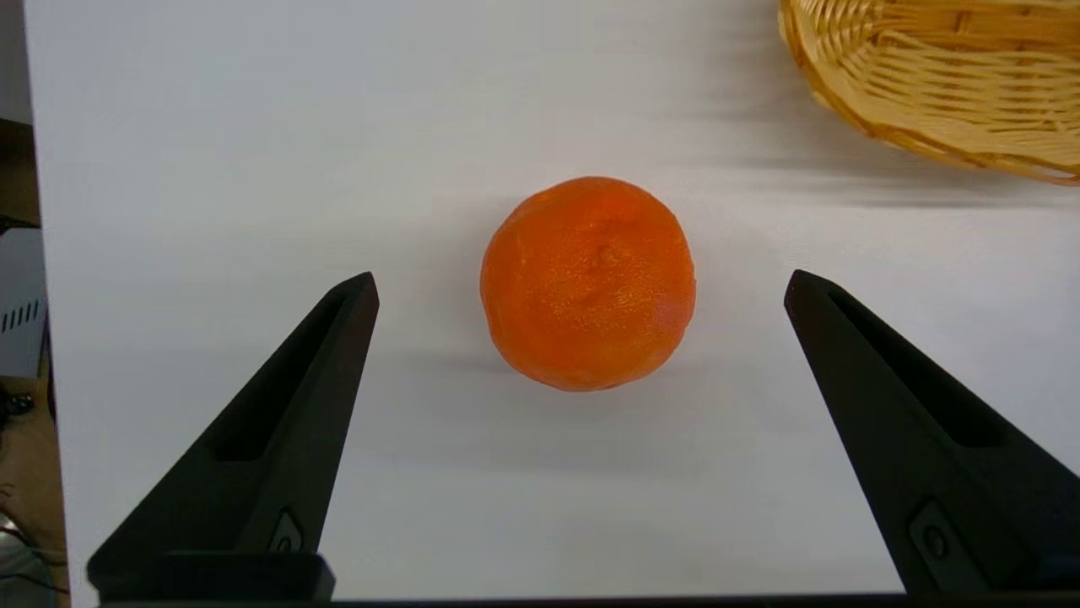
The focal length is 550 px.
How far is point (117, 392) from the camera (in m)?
0.256
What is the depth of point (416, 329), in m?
0.244
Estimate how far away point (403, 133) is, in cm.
23.6
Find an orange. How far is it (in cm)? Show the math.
Pixel: (587, 284)
Endpoints: (485, 310), (691, 259)
Apparent span = √((691 − 485)² + (310 − 259)²) = 212 px
Physical span ≈ 6.9 cm
Depth = focal length × physical span / apparent span = 550 × 6.9 / 212 = 17.9 cm
